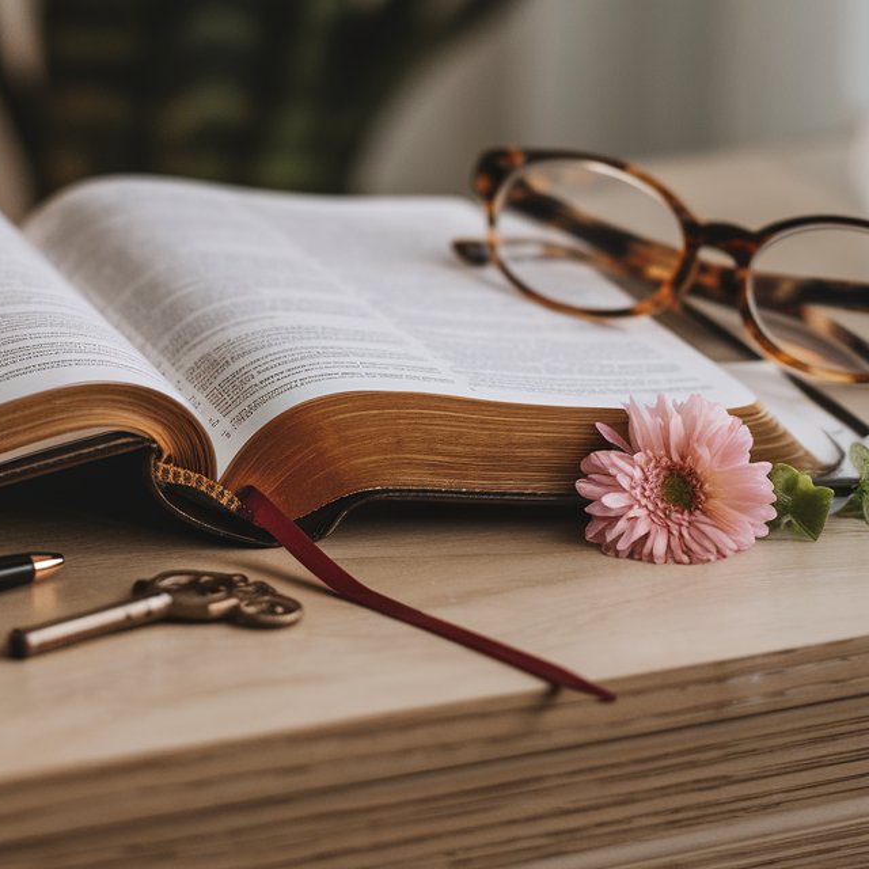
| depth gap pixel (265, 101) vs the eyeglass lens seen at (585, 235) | 49.1 cm |
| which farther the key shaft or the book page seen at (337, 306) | the book page |
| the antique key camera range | 63.0 cm |
